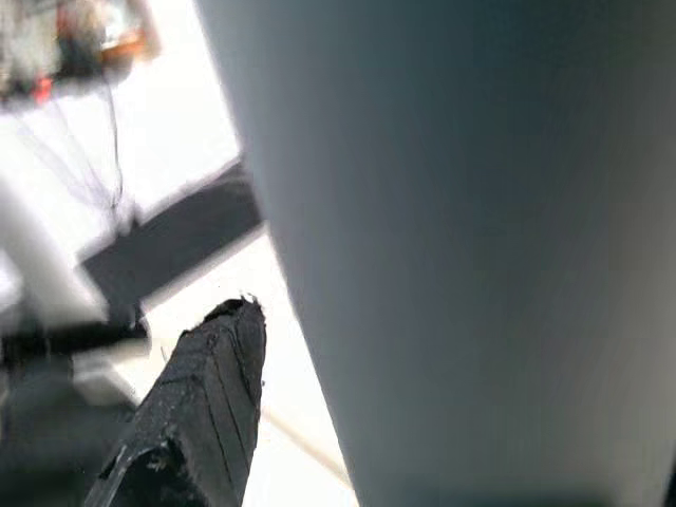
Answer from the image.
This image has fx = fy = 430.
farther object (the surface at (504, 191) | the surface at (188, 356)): The surface at (188, 356)
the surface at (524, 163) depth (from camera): 1.6 in
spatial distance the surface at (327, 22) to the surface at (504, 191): 0.9 in
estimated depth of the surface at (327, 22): 1.6 in
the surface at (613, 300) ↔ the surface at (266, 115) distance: 1.8 in
